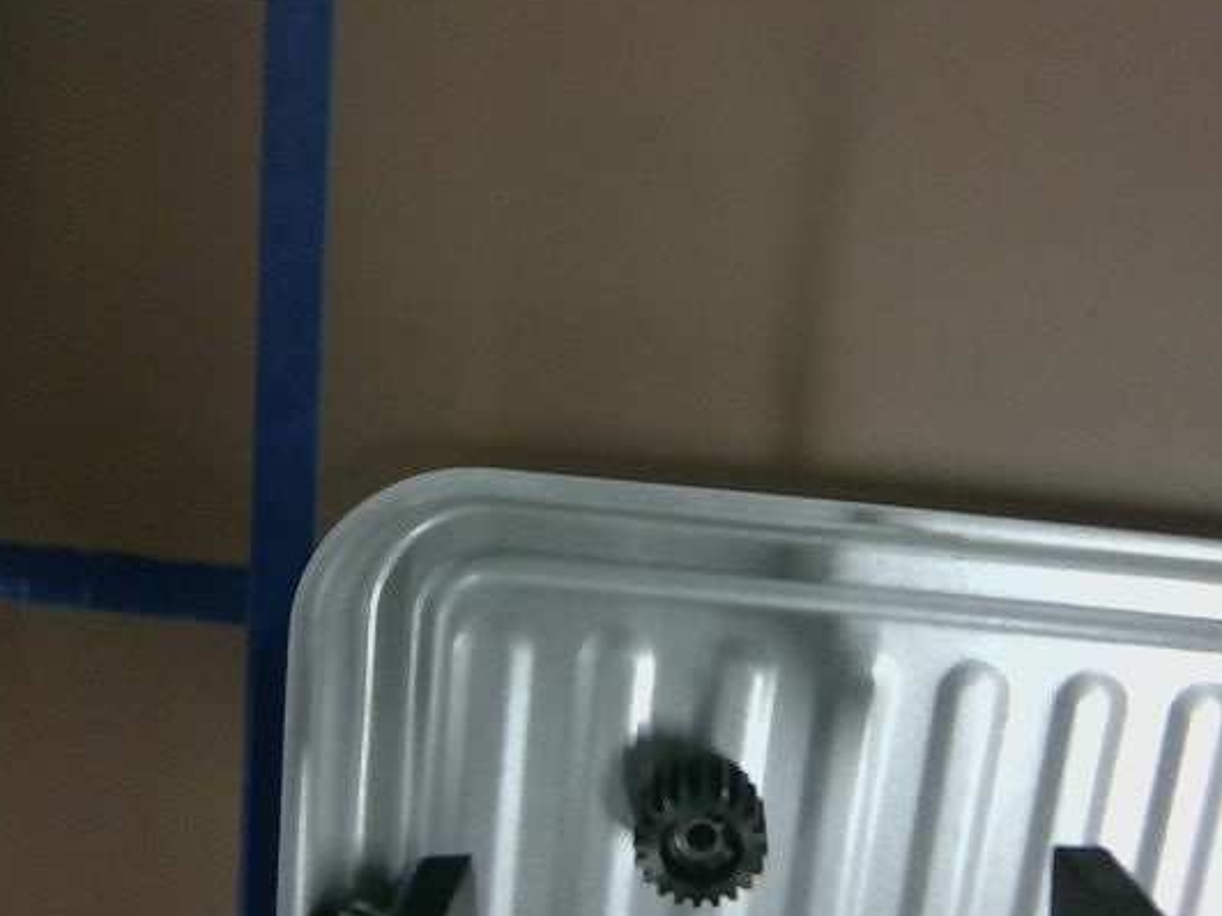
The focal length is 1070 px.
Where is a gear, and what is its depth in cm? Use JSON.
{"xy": [698, 811], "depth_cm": 17.2}
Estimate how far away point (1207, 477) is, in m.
0.175
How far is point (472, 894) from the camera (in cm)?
14.4
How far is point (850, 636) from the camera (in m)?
0.177
